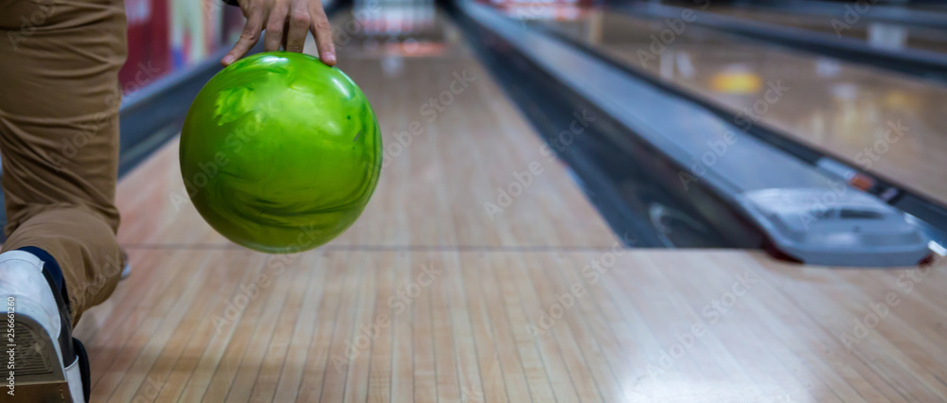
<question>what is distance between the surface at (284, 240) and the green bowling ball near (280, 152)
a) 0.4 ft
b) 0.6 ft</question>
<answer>a)</answer>
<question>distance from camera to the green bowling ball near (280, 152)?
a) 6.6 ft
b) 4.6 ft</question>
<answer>b)</answer>
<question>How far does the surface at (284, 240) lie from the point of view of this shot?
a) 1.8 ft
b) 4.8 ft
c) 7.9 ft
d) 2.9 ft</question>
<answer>b)</answer>
